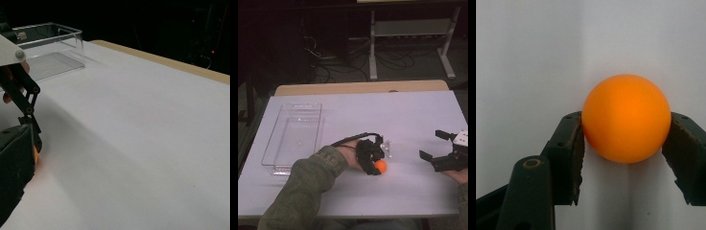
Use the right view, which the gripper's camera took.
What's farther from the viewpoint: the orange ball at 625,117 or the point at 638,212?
The point at 638,212.

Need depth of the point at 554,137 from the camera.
Approximately 7.8 centimetres.

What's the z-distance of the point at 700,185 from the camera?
Approximately 7.0 centimetres.

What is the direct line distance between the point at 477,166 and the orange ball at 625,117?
Approximately 10.2 centimetres.

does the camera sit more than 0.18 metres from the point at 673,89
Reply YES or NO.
NO.

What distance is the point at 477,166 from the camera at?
Approximately 13.1 centimetres.

